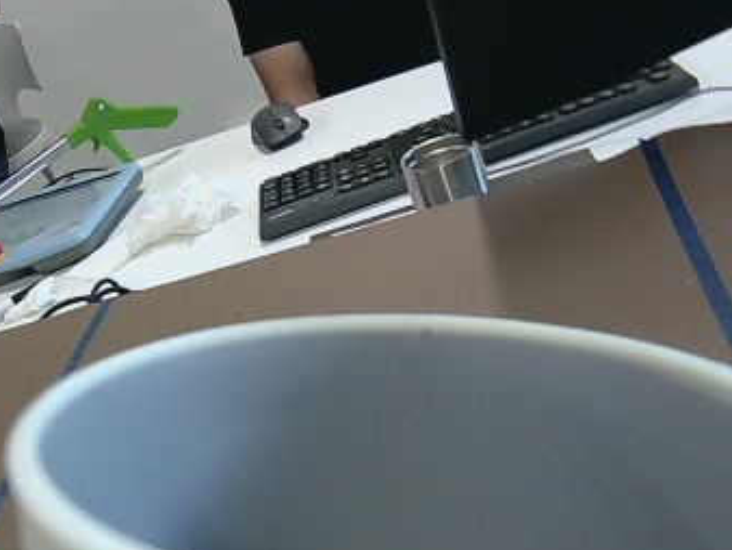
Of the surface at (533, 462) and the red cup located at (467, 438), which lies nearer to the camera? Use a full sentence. I can't spot any red cup.
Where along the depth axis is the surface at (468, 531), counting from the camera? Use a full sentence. The image puts the surface at (468, 531) at a depth of 0.137 m.
